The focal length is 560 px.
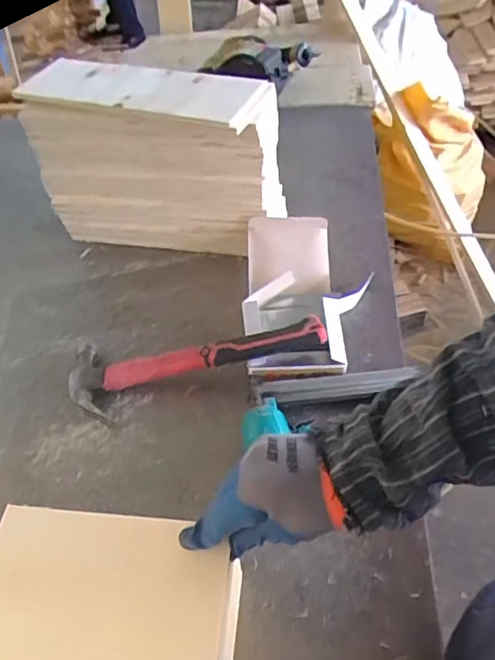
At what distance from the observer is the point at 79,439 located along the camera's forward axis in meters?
0.676

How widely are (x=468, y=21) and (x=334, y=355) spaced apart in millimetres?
2308

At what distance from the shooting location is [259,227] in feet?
2.744

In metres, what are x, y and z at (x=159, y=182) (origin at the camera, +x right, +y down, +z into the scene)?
(-0.132, -0.220, 0.831)

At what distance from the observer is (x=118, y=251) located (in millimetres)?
930

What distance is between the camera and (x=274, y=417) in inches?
24.37

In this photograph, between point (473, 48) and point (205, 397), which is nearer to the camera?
point (205, 397)

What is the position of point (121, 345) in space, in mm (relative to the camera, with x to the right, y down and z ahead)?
(-176, 22, 772)

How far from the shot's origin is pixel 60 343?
801mm

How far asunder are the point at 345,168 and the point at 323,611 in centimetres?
76.2

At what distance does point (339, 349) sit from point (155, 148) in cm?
38.3

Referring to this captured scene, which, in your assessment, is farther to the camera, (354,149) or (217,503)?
(354,149)

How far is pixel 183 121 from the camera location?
0.729 metres

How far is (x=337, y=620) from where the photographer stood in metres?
0.541

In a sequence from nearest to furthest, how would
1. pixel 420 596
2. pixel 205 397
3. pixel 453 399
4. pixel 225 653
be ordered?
pixel 453 399 < pixel 225 653 < pixel 420 596 < pixel 205 397

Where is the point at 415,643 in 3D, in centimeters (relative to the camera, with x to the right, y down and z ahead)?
(15.9, 29.8, 52.7)

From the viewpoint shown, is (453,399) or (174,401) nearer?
(453,399)

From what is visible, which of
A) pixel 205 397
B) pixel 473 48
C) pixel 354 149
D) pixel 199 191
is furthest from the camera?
pixel 473 48

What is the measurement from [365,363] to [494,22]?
89.84 inches

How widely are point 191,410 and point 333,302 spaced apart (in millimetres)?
244

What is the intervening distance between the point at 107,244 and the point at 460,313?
1368mm

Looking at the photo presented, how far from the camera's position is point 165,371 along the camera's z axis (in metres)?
0.700

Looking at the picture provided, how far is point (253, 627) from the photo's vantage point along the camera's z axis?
52.6 centimetres
